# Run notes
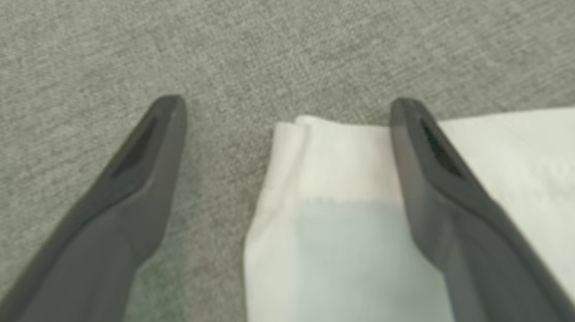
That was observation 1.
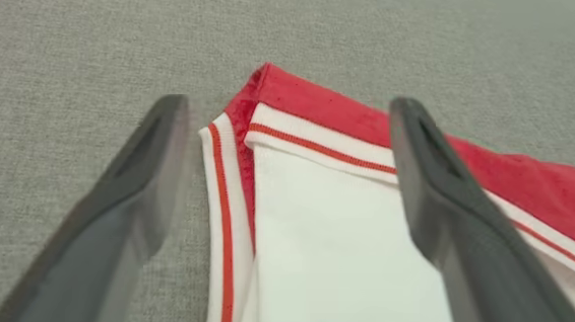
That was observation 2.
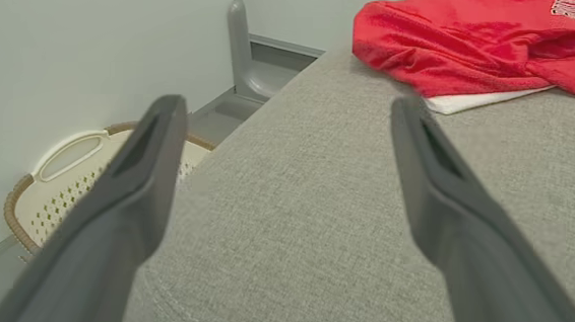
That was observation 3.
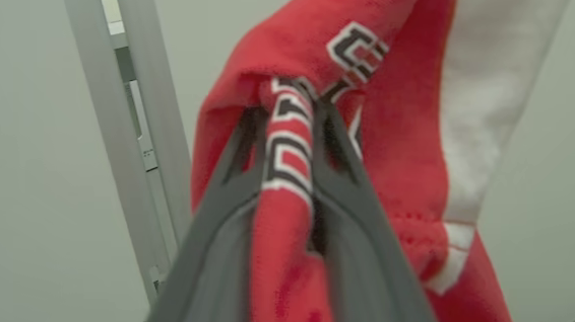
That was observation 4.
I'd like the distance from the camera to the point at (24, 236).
about 50.0cm
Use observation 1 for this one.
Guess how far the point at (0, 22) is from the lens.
about 12.3cm
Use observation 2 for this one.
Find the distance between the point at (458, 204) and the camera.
about 8.1cm
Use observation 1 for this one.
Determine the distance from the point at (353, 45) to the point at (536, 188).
about 4.8cm
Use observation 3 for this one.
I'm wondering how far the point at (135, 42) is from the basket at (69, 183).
about 21.9cm
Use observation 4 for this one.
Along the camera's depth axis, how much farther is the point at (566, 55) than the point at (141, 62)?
about 28.9cm
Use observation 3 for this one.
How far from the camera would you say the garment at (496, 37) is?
about 39.1cm
